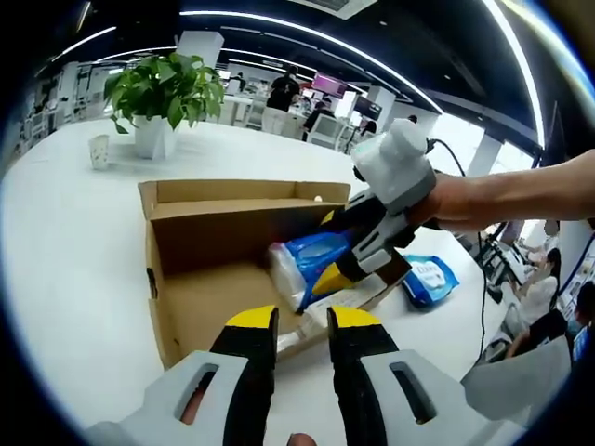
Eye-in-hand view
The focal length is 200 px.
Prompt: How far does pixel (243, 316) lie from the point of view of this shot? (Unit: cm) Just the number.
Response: 9.6

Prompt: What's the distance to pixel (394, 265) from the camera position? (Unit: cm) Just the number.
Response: 25.7

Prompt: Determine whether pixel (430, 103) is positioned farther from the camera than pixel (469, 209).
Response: Yes.

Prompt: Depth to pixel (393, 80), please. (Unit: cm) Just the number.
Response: 419.2

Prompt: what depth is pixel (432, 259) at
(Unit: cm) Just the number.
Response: 38.7

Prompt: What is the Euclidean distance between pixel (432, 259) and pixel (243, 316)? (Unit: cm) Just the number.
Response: 44.6

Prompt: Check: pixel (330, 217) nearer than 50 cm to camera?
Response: Yes.

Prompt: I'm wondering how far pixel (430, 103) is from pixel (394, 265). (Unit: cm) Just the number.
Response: 620.9

